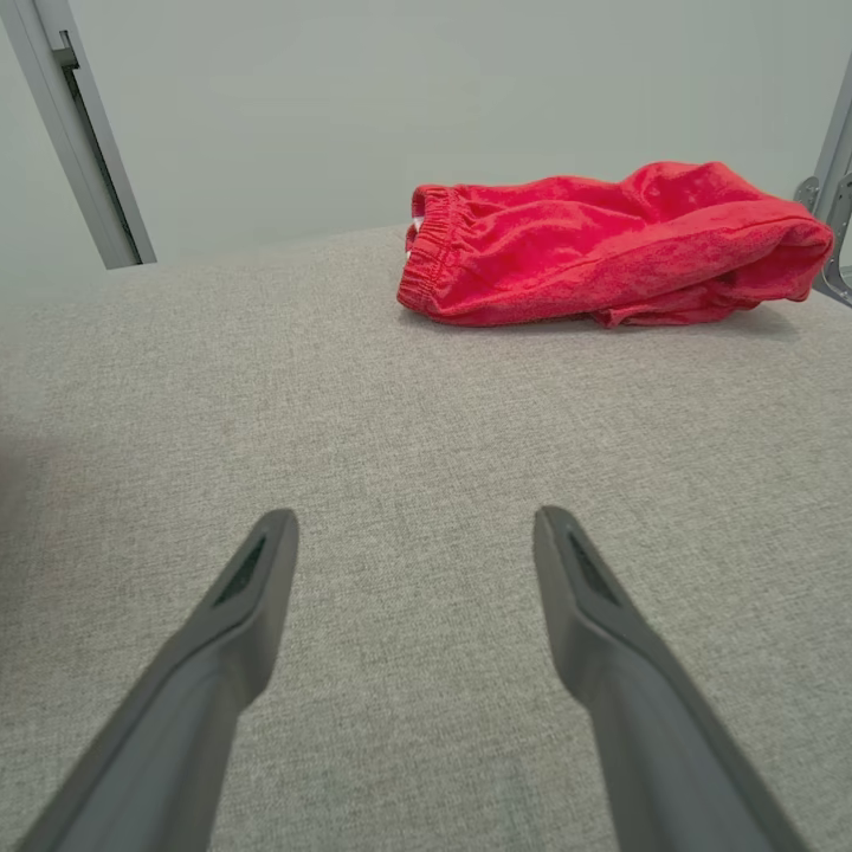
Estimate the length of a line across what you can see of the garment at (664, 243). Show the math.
Real span ≈ 19.9 cm
Edge pixels: (408, 251), (832, 238)
Span in the image = √((832 − 408)² + (251 − 238)²) = 424 px
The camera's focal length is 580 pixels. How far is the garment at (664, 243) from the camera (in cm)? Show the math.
Distance = focal length × real span ÷ span in the image = 580 × 19.9 ÷ 424 = 27.2 cm
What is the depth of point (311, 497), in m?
0.212
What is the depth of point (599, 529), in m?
0.198
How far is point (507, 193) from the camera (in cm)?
36.6
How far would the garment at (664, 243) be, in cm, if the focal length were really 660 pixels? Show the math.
Distance = focal length × real span ÷ span in the image = 660 × 19.9 ÷ 424 = 31.0 cm
